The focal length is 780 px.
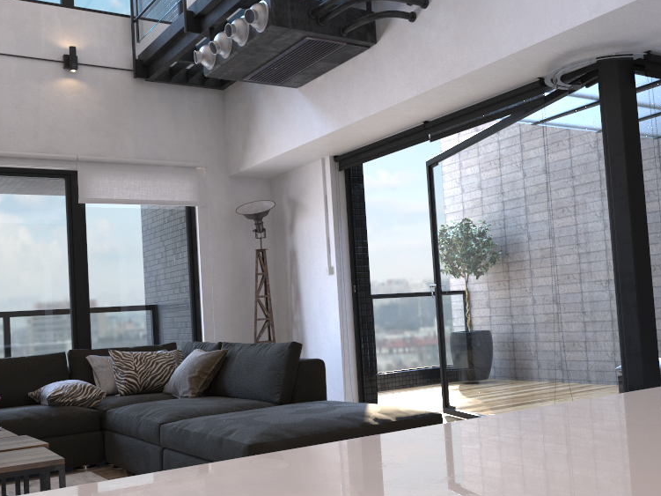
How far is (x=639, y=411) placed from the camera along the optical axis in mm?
743

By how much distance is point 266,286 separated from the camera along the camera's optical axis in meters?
6.53

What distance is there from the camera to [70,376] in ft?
17.7

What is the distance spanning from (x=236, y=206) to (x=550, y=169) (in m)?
2.96

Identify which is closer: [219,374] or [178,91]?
[219,374]

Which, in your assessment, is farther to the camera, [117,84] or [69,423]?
[117,84]

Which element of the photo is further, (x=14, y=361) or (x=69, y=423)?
(x=14, y=361)

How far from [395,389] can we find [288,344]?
173 inches

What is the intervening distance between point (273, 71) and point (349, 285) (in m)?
1.74

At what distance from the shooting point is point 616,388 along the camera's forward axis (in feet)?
13.2

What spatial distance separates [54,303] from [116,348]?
700 millimetres

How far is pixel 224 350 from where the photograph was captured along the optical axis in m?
4.92

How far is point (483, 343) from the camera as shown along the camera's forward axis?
5528mm

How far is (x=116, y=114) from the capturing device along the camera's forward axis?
6.22 m

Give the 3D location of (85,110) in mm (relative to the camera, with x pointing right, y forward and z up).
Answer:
(-1880, 6099, 1055)

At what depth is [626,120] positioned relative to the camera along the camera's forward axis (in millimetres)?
3910

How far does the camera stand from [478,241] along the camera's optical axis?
556 centimetres

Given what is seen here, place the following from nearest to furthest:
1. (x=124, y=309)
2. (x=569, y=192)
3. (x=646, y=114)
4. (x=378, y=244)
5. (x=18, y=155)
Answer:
1. (x=646, y=114)
2. (x=569, y=192)
3. (x=18, y=155)
4. (x=124, y=309)
5. (x=378, y=244)

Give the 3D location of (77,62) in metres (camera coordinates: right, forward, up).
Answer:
(-1.94, 6.11, 1.43)

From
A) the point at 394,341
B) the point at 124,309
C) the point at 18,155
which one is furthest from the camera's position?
the point at 394,341

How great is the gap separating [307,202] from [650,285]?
10.1 ft

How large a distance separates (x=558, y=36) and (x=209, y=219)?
364 cm

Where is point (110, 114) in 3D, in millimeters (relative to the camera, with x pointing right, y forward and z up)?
(-1719, 6195, 1038)
